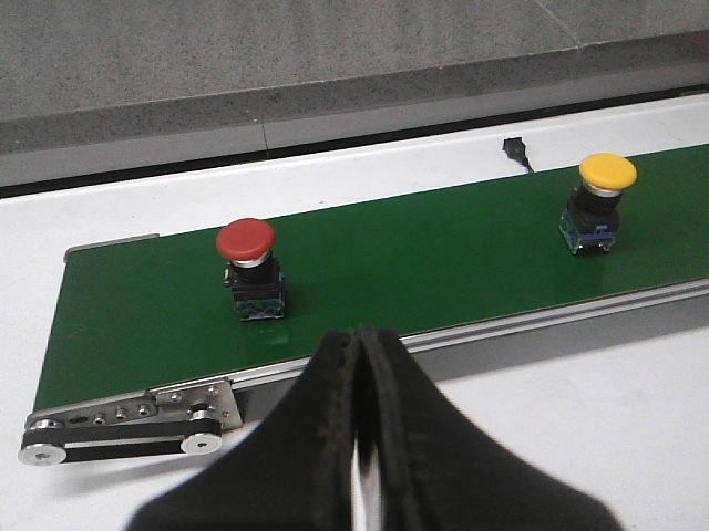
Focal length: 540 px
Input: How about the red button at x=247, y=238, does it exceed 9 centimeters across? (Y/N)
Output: N
